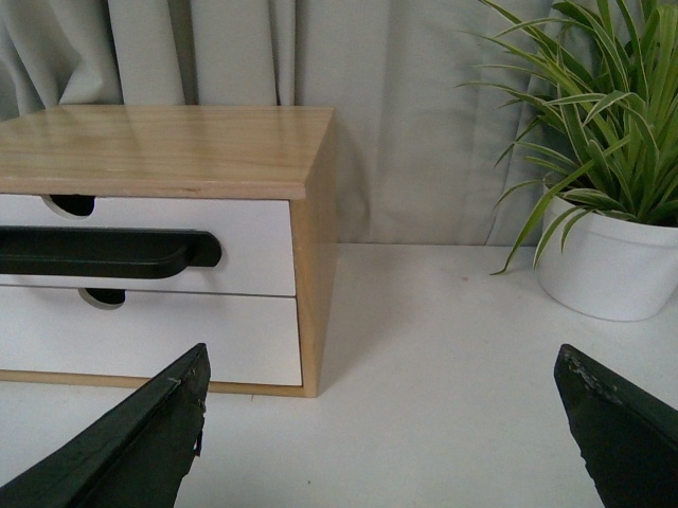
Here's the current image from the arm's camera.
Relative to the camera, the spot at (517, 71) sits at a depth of 19.3 inches.
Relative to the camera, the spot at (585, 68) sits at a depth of 18.6 inches.
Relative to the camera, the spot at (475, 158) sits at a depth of 22.0 inches.
